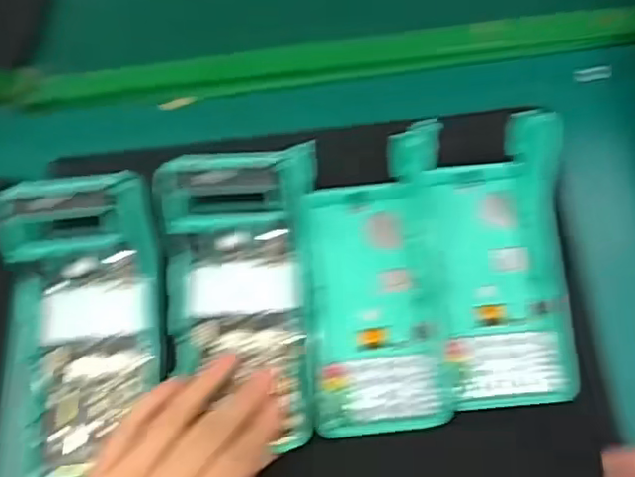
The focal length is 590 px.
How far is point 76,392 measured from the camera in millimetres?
354

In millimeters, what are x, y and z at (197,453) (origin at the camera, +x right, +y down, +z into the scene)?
(-62, 111, 306)

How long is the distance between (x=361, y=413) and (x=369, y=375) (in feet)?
0.075

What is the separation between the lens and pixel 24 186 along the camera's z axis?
340mm

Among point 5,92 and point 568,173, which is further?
point 568,173

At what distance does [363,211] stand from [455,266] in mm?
68

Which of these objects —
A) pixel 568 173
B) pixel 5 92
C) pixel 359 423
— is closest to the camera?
pixel 359 423

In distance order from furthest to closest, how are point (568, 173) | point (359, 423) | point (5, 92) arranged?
point (568, 173) > point (5, 92) > point (359, 423)

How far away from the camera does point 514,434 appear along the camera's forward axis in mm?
533

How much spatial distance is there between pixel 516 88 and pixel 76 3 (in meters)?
0.351

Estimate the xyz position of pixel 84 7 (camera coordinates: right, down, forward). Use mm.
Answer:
(-186, -185, 475)

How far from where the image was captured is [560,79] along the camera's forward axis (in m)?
0.442

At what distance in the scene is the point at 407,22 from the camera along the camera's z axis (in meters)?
0.577

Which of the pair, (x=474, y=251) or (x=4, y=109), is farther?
(x=4, y=109)

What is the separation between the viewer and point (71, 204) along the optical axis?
33.9 cm

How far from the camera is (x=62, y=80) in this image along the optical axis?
0.435 metres

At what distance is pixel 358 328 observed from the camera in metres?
0.369

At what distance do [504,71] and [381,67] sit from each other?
9.3cm

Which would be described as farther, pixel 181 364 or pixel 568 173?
pixel 568 173

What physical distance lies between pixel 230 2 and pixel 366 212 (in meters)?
0.281

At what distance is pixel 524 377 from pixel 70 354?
27.5 centimetres

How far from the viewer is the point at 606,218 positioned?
45.2 centimetres

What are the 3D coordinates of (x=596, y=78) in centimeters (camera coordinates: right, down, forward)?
(20.1, -11.5, 42.9)
